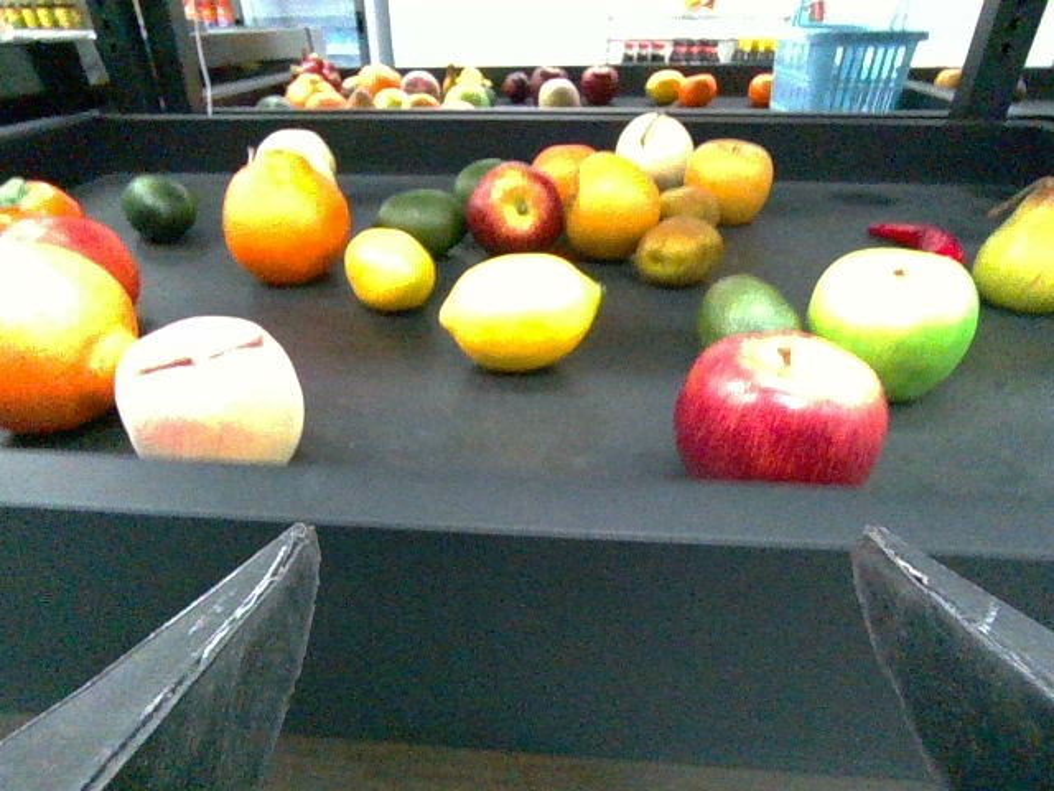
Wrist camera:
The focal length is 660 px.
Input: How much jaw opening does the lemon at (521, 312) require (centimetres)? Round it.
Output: 8 cm
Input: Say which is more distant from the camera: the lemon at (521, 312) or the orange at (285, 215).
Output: the orange
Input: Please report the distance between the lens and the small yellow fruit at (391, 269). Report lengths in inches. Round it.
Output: 17 in
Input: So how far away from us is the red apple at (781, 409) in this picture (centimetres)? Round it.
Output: 23 cm
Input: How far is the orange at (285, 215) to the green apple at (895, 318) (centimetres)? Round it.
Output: 40 cm
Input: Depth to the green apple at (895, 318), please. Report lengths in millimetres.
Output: 324 mm
